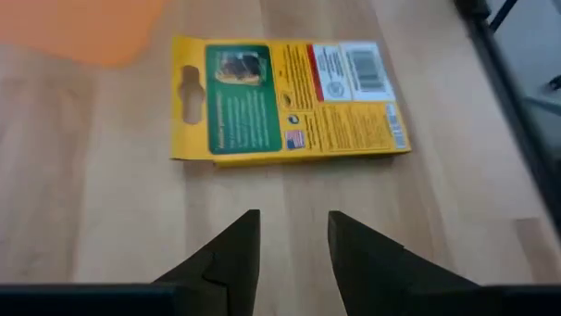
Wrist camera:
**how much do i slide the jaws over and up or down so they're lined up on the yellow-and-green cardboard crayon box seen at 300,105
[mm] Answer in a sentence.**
The alignment correction needed for the yellow-and-green cardboard crayon box seen at 300,105 in the gripper's own frame is 6 mm right and 35 mm up.

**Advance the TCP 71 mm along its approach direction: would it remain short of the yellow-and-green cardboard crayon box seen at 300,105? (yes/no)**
No

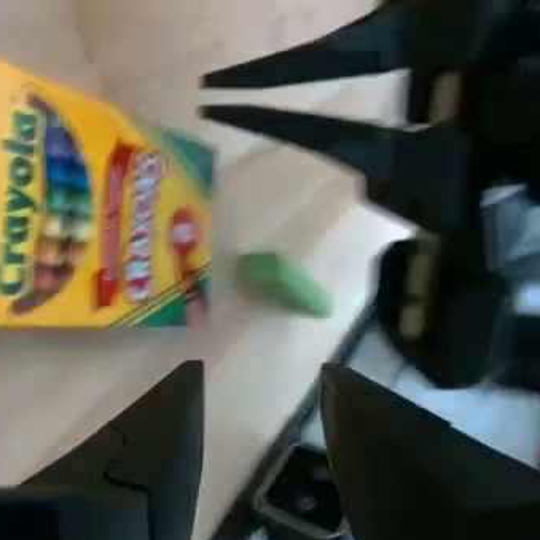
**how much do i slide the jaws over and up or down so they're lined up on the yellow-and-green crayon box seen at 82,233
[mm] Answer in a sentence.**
The alignment correction needed for the yellow-and-green crayon box seen at 82,233 in the gripper's own frame is 51 mm left and 19 mm up.

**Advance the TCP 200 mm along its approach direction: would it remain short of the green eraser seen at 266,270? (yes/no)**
No

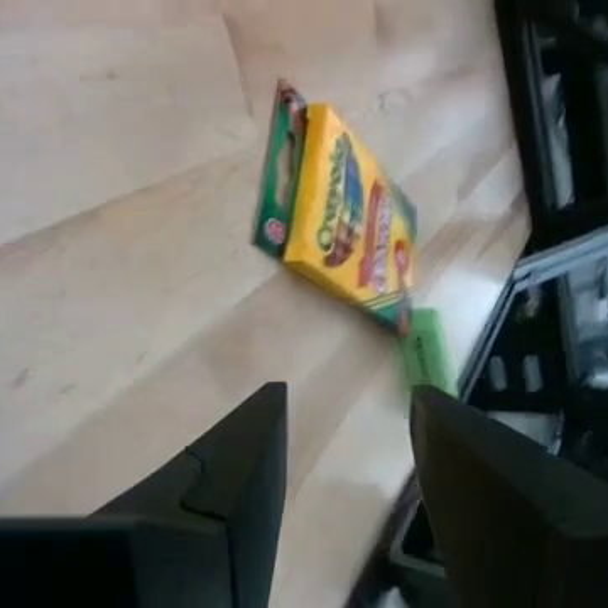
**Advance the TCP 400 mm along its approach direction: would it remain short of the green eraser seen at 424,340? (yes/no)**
No

